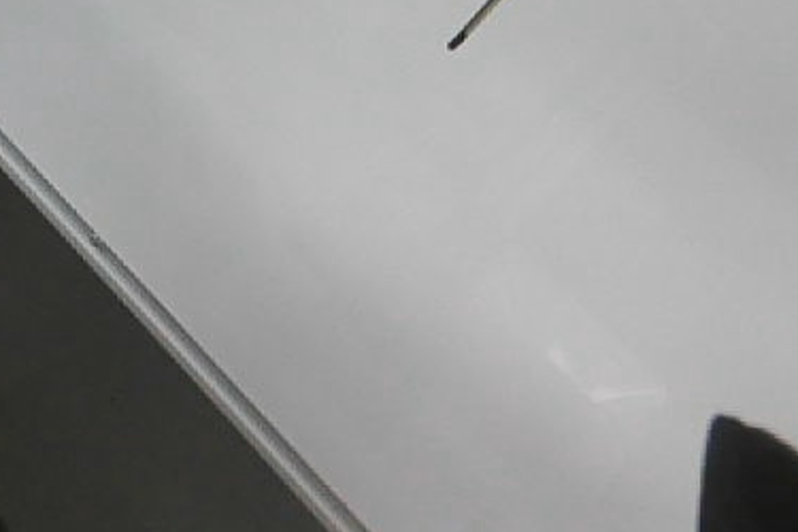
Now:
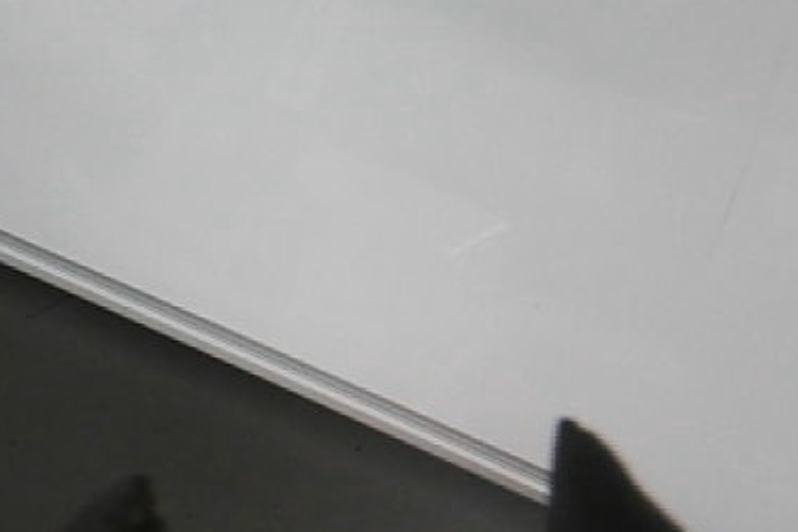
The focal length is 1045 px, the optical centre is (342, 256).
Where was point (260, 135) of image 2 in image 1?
[467, 368]
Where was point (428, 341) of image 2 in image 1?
out of view
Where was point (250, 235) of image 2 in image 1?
[415, 449]
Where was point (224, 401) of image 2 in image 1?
hidden
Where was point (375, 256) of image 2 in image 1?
out of view
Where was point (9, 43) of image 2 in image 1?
[250, 163]
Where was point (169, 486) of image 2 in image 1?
[236, 503]
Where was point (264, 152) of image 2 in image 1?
[465, 385]
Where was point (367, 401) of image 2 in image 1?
out of view
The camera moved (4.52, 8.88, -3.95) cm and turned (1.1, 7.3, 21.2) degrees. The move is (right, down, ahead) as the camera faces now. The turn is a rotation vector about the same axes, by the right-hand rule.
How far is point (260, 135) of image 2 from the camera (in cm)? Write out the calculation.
Same point in image 1: (467, 368)
Lens distortion: small
Corrected for the turn = (467, 368) rotated by (-1.1, -7.3, -21.2) degrees = (372, 359)
Parallax in y = 359 - 135 = 224 px
Pixels from centre = 359 - 256 = 103 px
Depth = (focal length · move down - pixels from centre · move ahead) / parallax = (1045 · 8.88 - 103 · (-3.95)) / 224 = (9279.6 - (-406.85)) / 224 = 9686.45 / 224 = 43.2 cm
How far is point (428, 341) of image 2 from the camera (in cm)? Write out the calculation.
Same point in image 1: out of view, so can't triangulate
Estimated depth ≈ 45.4 cm
